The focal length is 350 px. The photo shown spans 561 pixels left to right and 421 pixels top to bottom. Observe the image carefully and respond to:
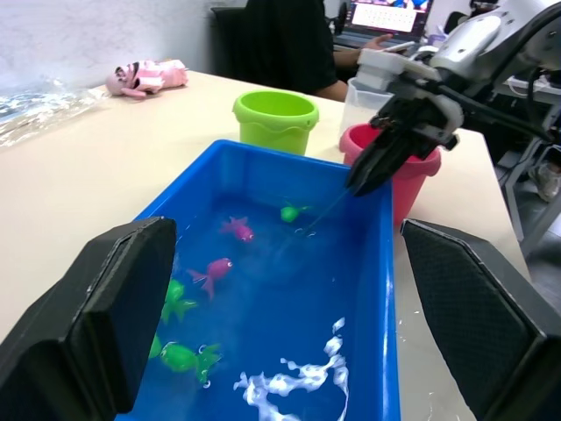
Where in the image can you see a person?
(289, 45)

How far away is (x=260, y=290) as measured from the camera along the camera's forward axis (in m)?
0.290

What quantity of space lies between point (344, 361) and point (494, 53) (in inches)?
10.95

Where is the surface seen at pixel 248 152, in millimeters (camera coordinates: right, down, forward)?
(-29, -62, 364)

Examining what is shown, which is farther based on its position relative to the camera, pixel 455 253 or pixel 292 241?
pixel 292 241

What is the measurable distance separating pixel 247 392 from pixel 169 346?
60 millimetres

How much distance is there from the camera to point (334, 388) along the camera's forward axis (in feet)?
0.736

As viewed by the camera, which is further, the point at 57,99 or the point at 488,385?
the point at 57,99

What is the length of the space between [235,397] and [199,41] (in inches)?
36.92

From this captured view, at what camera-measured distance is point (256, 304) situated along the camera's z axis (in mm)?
277

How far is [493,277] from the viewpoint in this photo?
0.064 metres

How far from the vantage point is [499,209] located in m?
0.466

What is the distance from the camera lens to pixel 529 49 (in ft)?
0.889

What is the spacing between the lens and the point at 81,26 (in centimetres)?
67.5

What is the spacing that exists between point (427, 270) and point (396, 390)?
0.361 ft

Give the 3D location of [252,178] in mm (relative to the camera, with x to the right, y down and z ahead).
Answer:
(-26, -36, 374)

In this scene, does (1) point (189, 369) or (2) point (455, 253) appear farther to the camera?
(1) point (189, 369)

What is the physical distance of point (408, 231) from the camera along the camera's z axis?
98 millimetres
